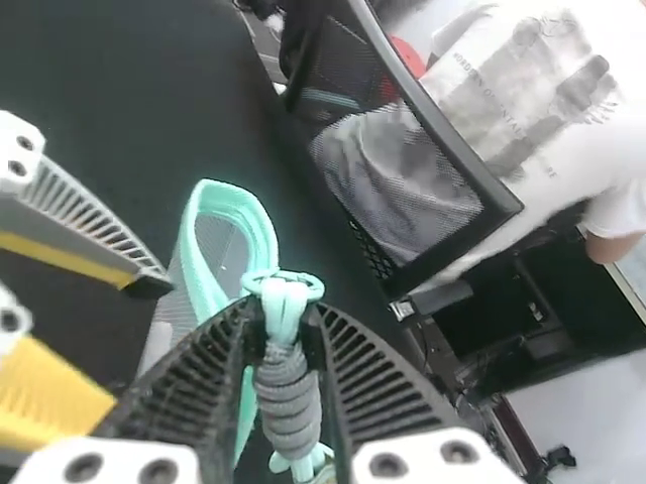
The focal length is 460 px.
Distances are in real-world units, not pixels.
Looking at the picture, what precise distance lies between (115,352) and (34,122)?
0.225 metres

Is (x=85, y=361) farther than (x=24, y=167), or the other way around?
(x=85, y=361)

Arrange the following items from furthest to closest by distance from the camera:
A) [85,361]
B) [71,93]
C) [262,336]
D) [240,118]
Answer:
[240,118]
[71,93]
[85,361]
[262,336]

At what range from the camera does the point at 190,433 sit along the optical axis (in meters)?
0.081

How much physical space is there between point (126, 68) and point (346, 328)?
515 millimetres

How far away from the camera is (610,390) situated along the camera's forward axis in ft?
4.805

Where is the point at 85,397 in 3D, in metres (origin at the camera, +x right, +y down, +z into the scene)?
(-0.063, 0.044, 0.124)

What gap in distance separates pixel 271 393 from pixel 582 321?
4.402ft

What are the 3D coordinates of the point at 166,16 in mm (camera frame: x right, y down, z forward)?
(-205, -297, 624)

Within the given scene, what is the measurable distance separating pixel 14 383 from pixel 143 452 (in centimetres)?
5.7

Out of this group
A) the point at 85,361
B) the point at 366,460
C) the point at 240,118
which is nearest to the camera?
the point at 366,460

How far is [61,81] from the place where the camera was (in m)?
0.457

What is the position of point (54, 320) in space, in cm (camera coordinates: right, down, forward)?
(-19.0, 6.1, 33.2)

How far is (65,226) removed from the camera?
15.1 centimetres

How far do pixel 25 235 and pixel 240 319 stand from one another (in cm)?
8.4

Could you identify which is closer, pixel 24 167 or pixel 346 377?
pixel 346 377

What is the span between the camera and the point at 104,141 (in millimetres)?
449

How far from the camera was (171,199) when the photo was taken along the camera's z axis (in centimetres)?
45.9

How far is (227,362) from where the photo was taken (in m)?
0.100

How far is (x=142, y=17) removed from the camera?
0.592 meters

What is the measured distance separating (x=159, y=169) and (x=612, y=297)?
46.97 inches

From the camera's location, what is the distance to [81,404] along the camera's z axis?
0.401 feet

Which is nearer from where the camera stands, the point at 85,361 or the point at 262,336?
the point at 262,336
